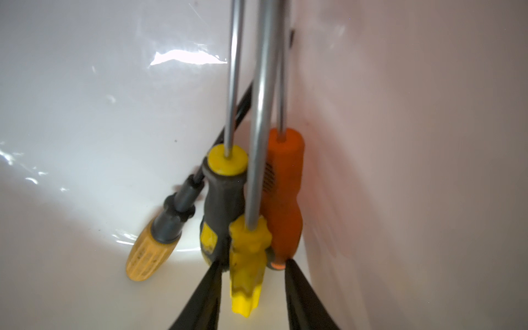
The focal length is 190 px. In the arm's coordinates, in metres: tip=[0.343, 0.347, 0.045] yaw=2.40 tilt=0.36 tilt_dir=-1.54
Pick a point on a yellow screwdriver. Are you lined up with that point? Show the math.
Yellow screwdriver: at (248, 286)
Spot straight below the gripper: (258, 270)
Gap right in the image ≈ -0.003 m
Gap up in the image ≈ -0.001 m
Image right, in the arm's axes = (cos(yaw), sin(yaw)) = (cos(2.40), sin(2.40)) = (-0.737, 0.675)
Image up, in the arm's axes = (-sin(yaw), cos(yaw)) = (-0.675, -0.737)
Move = gap right × image right + gap up × image up = -0.003 × (-0.737, 0.675) + (-0.001) × (-0.675, -0.737) = (0.003, -0.001) m
Goal = tip + move = (0.343, 0.347) + (0.003, -0.001) = (0.346, 0.346) m
Length of the move = √(0.003² + (-0.001)²) = 0.003 m
Lined up (within 0.02 m)? 0.003 < 0.02, so yes
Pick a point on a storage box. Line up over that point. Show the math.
Storage box: at (85, 85)
Spot straight below the gripper: (258, 270)
Gap right in the image ≈ -0.088 m
Gap up in the image ≈ 0.086 m
Image right, in the arm's axes = (cos(yaw), sin(yaw)) = (cos(2.40), sin(2.40)) = (-0.737, 0.675)
Image up, in the arm's axes = (-sin(yaw), cos(yaw)) = (-0.675, -0.737)
Move = gap right × image right + gap up × image up = -0.088 × (-0.737, 0.675) + 0.086 × (-0.675, -0.737) = (0.007, -0.123) m
Goal = tip + move = (0.343, 0.347) + (0.007, -0.123) = (0.350, 0.224) m
Length of the move = √(0.007² + (-0.123)²) = 0.123 m
Already lined up (within 0.02 m)? 0.123 ≥ 0.02, so no
